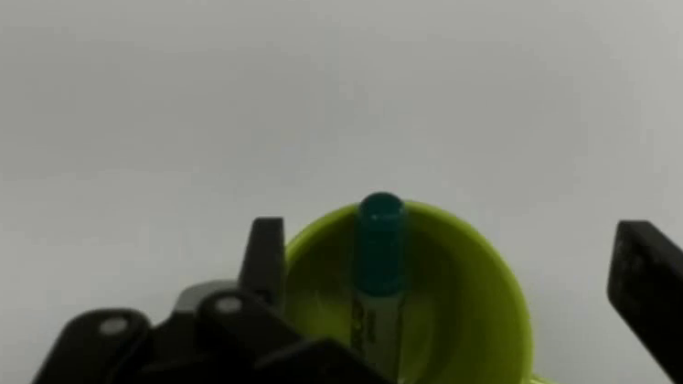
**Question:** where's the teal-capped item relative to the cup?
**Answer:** Inside the cup.

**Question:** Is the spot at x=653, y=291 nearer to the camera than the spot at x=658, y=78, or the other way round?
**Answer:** The spot at x=653, y=291.

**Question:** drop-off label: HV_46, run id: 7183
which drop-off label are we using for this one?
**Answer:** The drop-off label is HV_46.

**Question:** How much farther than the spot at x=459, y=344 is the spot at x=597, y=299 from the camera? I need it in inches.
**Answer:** 1.7 in.

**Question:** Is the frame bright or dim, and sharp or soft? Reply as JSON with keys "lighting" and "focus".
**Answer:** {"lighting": "dim", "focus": "soft"}

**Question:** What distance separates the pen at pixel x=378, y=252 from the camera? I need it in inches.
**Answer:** 8.0 in.

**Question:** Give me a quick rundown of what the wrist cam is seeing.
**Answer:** A yellow-green cup with a teal-capped marker or pen standing in it sits against a plain grey-white surface. Dark gripper parts show at the lower left and right edges. Nothing else is clearly in view.

